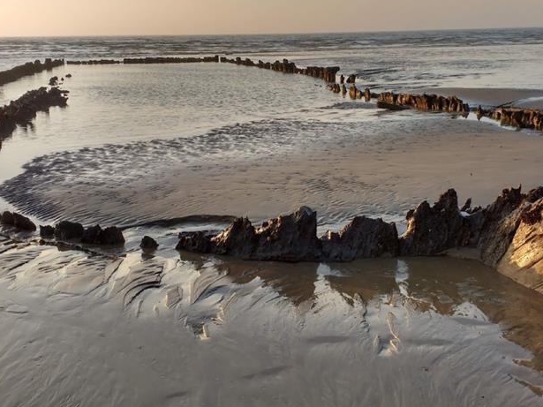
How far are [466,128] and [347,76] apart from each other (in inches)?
1063

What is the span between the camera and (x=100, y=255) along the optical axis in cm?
854

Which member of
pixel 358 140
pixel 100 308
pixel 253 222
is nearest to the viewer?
pixel 100 308

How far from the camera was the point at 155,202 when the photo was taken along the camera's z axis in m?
11.3

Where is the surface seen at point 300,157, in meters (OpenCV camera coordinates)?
(0.80, -1.26, 15.05)

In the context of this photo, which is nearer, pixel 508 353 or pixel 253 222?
pixel 508 353

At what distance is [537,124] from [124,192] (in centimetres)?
1450

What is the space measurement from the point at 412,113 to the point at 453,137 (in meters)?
6.39

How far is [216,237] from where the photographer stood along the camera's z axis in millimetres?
8616

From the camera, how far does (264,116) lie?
2328cm

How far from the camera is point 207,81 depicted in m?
40.4

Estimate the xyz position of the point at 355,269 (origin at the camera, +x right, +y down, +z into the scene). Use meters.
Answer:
(1.22, 0.96, 7.93)

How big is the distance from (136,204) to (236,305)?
16.7 ft

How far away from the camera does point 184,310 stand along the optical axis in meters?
6.78

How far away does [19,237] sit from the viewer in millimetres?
9461

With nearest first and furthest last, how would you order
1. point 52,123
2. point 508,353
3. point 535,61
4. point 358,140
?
1. point 508,353
2. point 358,140
3. point 52,123
4. point 535,61

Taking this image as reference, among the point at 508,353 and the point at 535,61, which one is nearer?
the point at 508,353

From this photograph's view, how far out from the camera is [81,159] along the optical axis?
1544 cm

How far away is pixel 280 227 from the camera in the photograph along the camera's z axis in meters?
8.29

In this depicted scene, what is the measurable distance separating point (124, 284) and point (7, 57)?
83.2 meters

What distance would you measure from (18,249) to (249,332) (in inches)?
181

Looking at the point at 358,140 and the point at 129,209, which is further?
the point at 358,140

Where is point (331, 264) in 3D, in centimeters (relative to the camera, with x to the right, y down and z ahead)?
(89, 90, 813)
